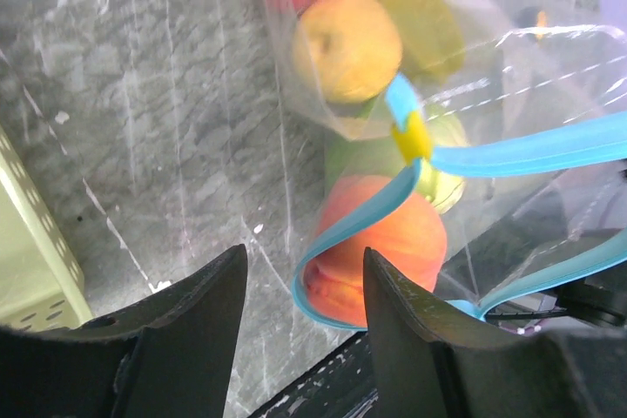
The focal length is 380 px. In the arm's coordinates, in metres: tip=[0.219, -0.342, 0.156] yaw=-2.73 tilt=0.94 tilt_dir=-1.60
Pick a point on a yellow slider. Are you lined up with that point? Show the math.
Yellow slider: at (411, 138)
Spot straight below the gripper: (213, 222)
Gap right in the picture ≈ 0.012 m
Gap up in the picture ≈ 0.042 m
Picture right, in the arm's axes = (cos(yaw), sin(yaw)) = (cos(-2.73), sin(-2.73)) = (-0.916, -0.400)
Picture up, in the arm's axes = (-sin(yaw), cos(yaw)) = (0.400, -0.916)
Move = gap right · picture right + gap up · picture up = 0.012 · (-0.916, -0.400) + 0.042 · (0.400, -0.916) = (0.006, -0.043) m
New position = tip + move = (0.219, -0.342) + (0.006, -0.043) = (0.225, -0.385) m
Length of the move = √(0.006² + (-0.043)²) = 0.043 m
Lined up (within 0.02 m)? 0.043 ≥ 0.02, so no
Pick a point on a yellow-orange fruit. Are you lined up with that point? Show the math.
Yellow-orange fruit: at (348, 48)
Spot straight below the gripper: (213, 222)
Gap right in the picture ≈ 0.072 m
Gap up in the picture ≈ 0.117 m
Picture right, in the arm's axes = (cos(yaw), sin(yaw)) = (cos(-2.73), sin(-2.73)) = (-0.916, -0.400)
Picture up, in the arm's axes = (-sin(yaw), cos(yaw)) = (0.400, -0.916)
Move = gap right · picture right + gap up · picture up = 0.072 · (-0.916, -0.400) + 0.117 · (0.400, -0.916) = (-0.019, -0.136) m
New position = tip + move = (0.219, -0.342) + (-0.019, -0.136) = (0.200, -0.478) m
Length of the move = √((-0.019)² + (-0.136)²) = 0.137 m
Lined up (within 0.02 m)? 0.137 ≥ 0.02, so no
